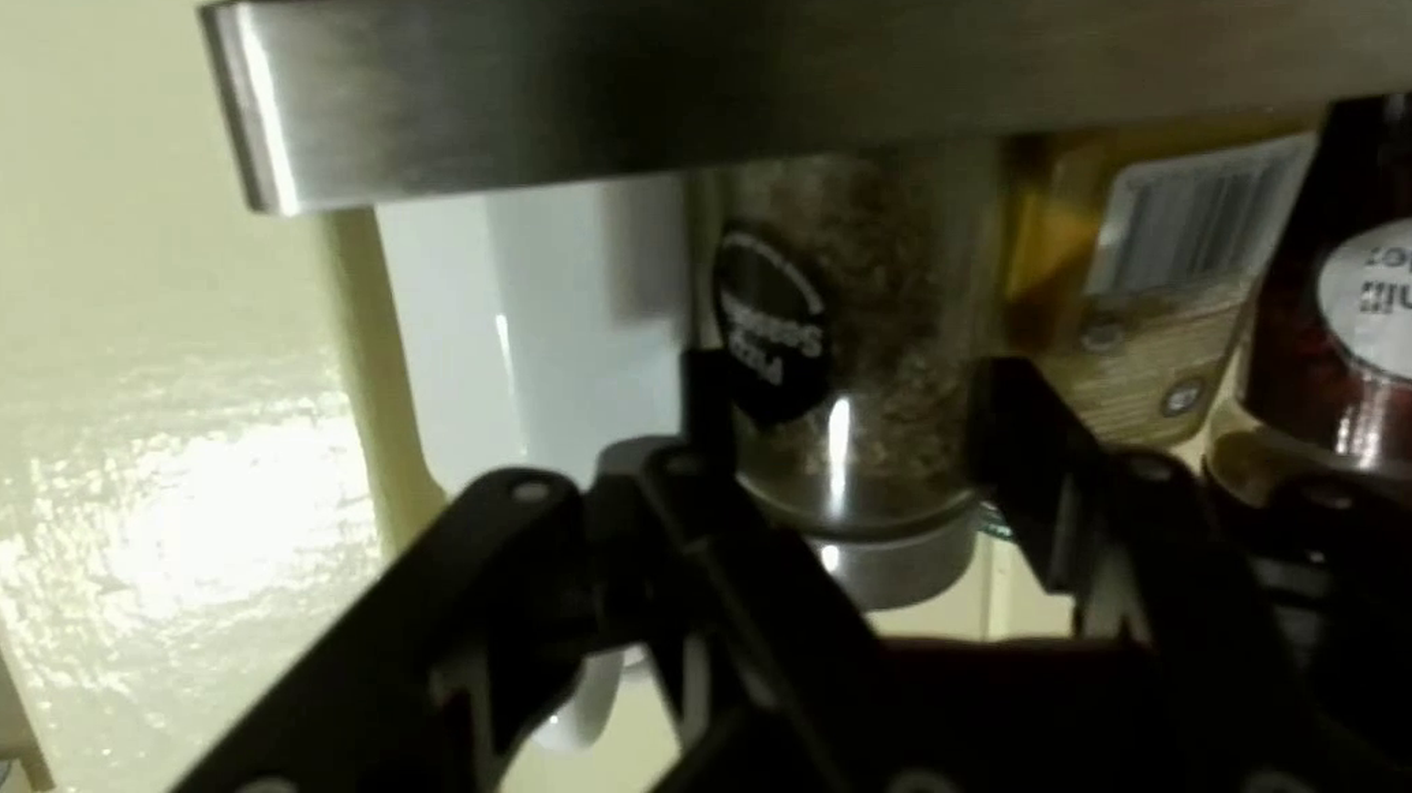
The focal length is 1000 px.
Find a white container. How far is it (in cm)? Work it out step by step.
Pixel: (553, 329)
Edge pixels: (406, 354), (690, 323)
Span in the image = √((690 − 406)² + (354 − 323)²) = 286 px
Real span ≈ 4.8 cm
Distance from the camera = focal length × real span ÷ span in the image = 1000 × 4.8 ÷ 286 = 16.8 cm
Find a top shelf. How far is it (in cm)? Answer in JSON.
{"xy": [881, 51], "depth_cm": 11.8}
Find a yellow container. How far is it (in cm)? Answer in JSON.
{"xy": [1153, 275], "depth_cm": 15.7}
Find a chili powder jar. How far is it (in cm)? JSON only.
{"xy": [1399, 302], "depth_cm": 15.9}
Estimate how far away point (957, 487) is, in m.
0.149
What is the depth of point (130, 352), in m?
0.190
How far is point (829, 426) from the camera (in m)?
0.143
